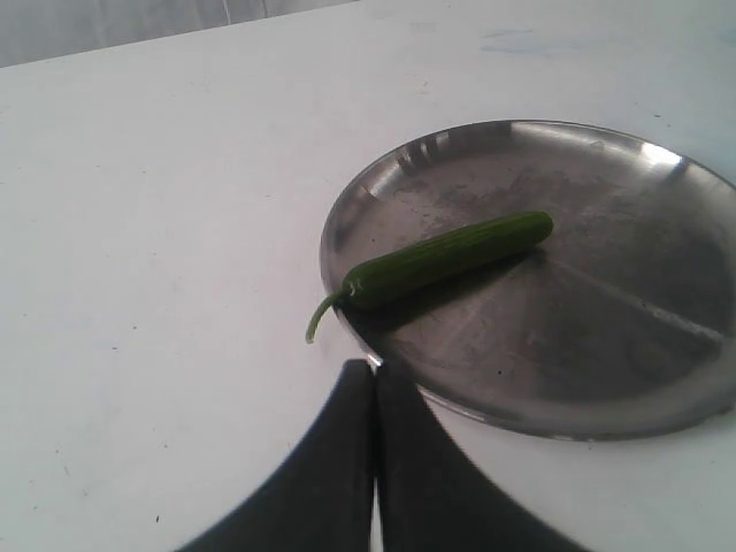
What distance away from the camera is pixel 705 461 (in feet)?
0.76

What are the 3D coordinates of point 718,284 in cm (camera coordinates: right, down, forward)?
(18.5, 1.8, 30.0)

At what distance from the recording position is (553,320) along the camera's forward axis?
11.38 inches

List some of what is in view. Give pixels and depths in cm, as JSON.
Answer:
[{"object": "cucumber", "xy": [447, 257], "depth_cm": 30.8}]

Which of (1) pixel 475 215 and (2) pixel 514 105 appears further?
(2) pixel 514 105

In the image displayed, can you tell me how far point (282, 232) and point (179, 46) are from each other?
1.306 feet

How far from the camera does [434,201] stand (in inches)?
14.41

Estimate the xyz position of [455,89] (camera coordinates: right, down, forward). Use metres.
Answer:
(0.082, -0.147, 0.517)

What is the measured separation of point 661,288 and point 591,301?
3.9cm

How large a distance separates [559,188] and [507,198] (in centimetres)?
3.6

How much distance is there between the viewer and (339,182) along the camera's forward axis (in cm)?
41.3

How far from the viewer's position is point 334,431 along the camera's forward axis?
0.09 meters

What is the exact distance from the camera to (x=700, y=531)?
21.2cm

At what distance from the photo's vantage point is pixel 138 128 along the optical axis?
503 millimetres

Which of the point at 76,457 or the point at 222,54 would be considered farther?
the point at 222,54

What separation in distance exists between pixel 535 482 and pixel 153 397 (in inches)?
7.06

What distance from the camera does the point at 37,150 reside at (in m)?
0.48
